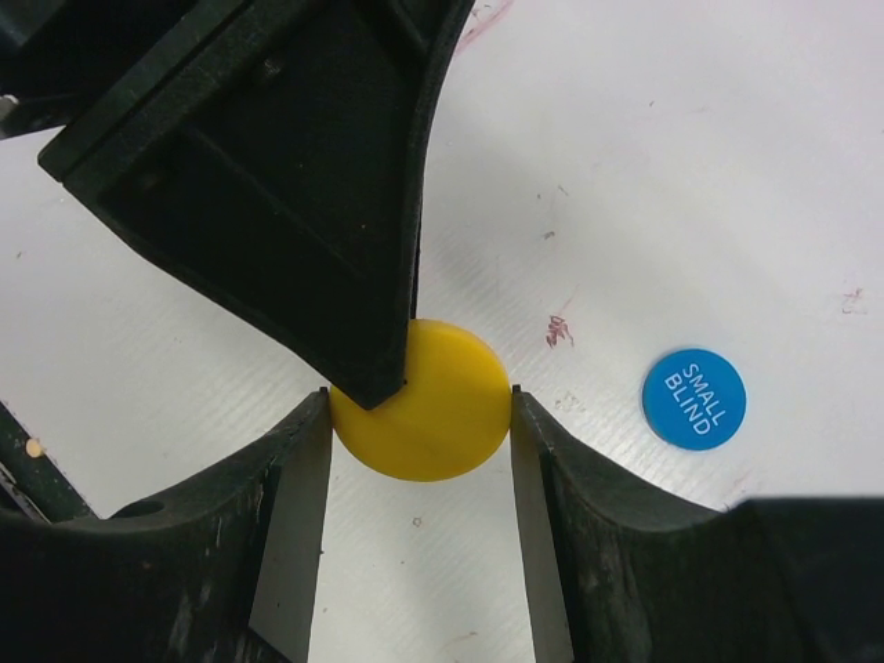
Tell me the distance between the camera and the yellow disc seen at <444, 424>. Use inches.
5.7
gripper pushed 1.3 inches where it points... still short of the blue disc seen at <695, 392>?
Yes
Please report the left/right offset of the blue disc seen at <695, 392> from the gripper. Use inches. Use signs: + is right.
5.1
teleop check: sideways distance from claw to the yellow disc seen at <444, 424> in inches? Use signs: + is right.
0.2
